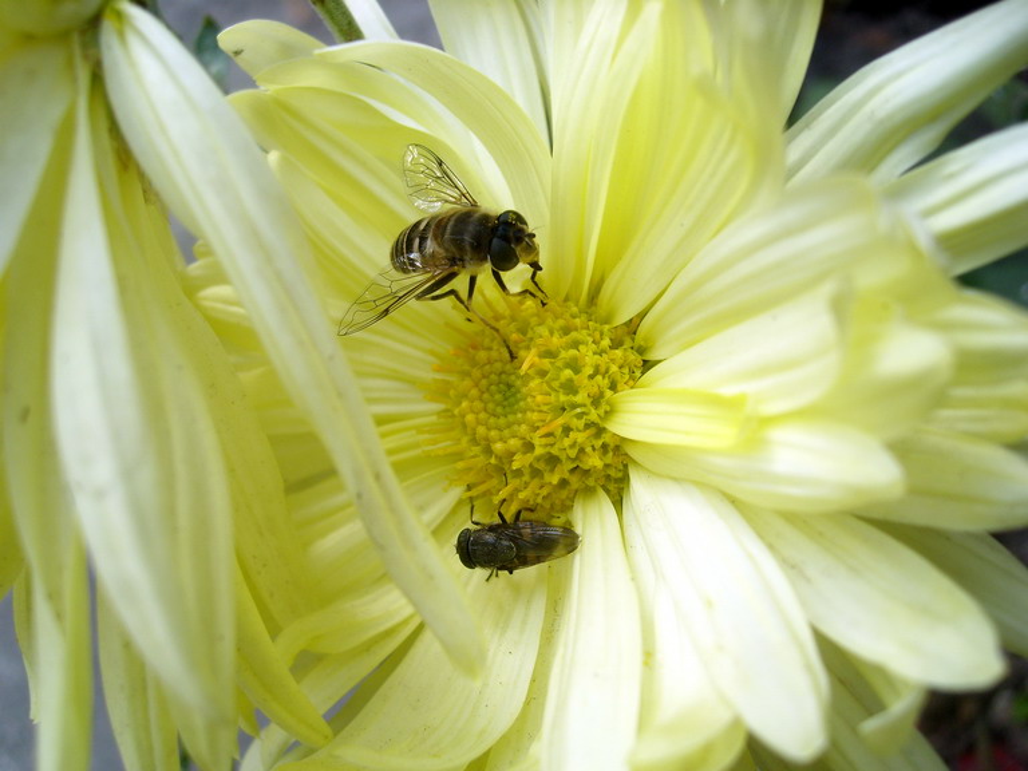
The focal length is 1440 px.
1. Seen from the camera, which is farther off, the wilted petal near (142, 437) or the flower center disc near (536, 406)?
It's the flower center disc.
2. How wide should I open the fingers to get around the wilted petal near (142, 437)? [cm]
1.1cm wide.
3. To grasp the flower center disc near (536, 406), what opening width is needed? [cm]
1.8cm
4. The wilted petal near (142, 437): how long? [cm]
Probably 4.9cm.
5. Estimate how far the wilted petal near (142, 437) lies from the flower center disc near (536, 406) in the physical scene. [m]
Close to 0.044m.
